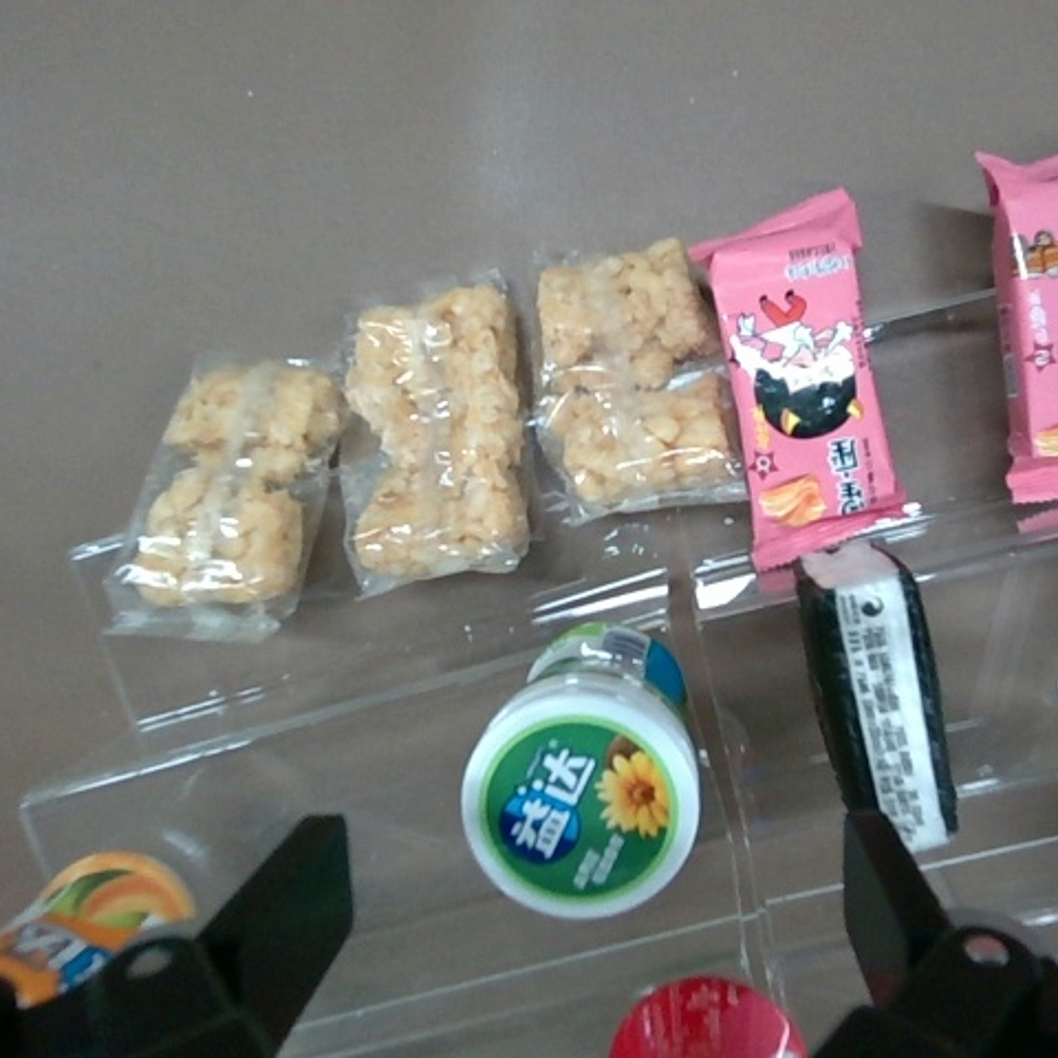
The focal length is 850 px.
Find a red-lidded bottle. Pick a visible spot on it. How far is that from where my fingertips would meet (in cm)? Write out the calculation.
Where the fingertips would meet: pixel (604, 822), depth ~ 15.5 cm
Red-lidded bottle: pixel (704, 1023), depth ~ 20.4 cm
Ahead = object depth - fingertip depth = 20.4 - 15.5 = 4.9 cm
Right of the fingertips ~ 2.1 cm
Down from the fingertips ~ 6.6 cm
Straight-line distance = sqrt(ahead**2 + right**2 + down**2) = sqrt(4.9**2 + 2.1**2 + 6.6**2) = 8.5 cm
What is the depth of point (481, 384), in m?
0.311
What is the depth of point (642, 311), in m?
0.315
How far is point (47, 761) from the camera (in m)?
0.374
